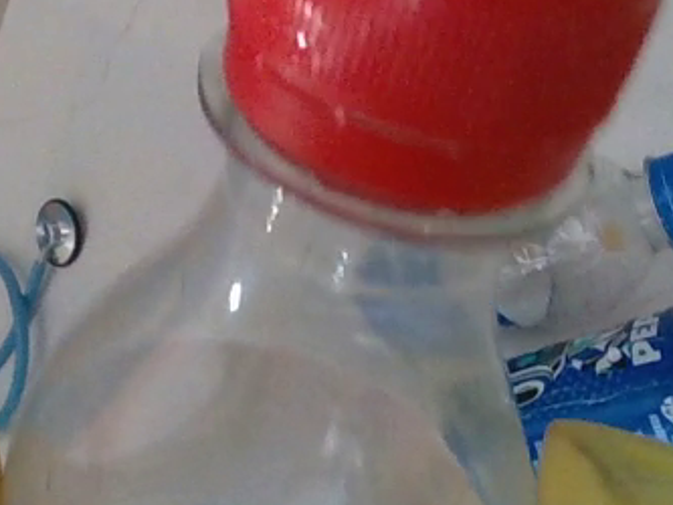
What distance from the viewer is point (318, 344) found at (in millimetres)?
86

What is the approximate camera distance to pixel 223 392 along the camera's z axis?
8.9cm

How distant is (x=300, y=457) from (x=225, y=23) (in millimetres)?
403

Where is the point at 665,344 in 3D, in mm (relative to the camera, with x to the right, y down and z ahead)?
(91, 25, 233)

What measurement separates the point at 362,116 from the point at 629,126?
262mm

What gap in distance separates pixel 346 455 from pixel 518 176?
3.8 centimetres

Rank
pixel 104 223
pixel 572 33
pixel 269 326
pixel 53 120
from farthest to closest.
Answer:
pixel 53 120 > pixel 104 223 > pixel 269 326 > pixel 572 33

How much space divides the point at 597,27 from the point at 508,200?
17mm

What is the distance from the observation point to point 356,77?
0.064m

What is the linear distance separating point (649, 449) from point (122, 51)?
489 millimetres

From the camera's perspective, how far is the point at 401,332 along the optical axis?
87 mm

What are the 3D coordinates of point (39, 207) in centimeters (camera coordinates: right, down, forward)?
(-21.2, -3.2, 55.0)

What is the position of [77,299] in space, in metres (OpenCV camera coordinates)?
(-0.167, 0.031, 0.505)

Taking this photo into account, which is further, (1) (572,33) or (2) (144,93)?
(2) (144,93)

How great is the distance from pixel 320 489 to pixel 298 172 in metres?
0.039

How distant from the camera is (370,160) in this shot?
69 mm

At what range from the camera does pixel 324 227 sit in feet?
0.255

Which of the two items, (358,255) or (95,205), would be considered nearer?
(358,255)

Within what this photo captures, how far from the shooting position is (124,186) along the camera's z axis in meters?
0.492

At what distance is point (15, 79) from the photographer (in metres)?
0.606

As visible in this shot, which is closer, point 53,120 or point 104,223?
point 104,223

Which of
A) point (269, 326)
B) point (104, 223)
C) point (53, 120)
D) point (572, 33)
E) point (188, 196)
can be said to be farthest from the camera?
point (53, 120)

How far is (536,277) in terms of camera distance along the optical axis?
301 mm
